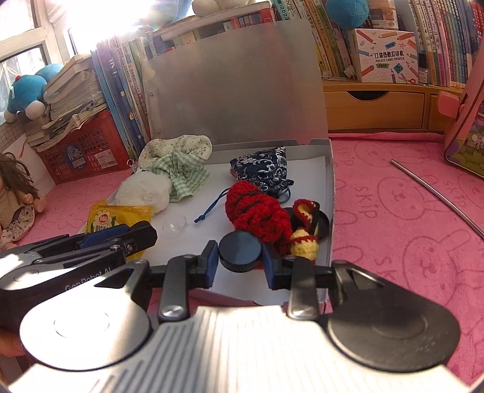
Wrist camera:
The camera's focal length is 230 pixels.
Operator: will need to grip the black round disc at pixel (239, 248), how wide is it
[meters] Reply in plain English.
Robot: I'd put it at 0.024 m.
